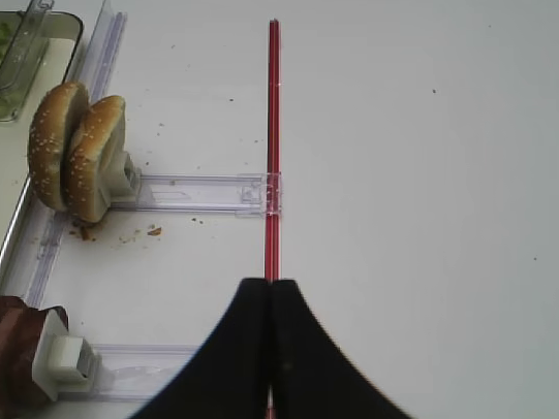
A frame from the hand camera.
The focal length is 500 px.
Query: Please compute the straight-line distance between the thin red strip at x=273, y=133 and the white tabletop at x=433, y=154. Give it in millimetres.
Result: 135
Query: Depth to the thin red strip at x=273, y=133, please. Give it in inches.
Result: 16.9
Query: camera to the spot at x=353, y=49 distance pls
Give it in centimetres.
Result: 49.2
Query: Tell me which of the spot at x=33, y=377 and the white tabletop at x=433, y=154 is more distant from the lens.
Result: white tabletop at x=433, y=154
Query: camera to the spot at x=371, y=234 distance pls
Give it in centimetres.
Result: 37.8
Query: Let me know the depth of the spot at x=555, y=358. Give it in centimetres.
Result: 33.6
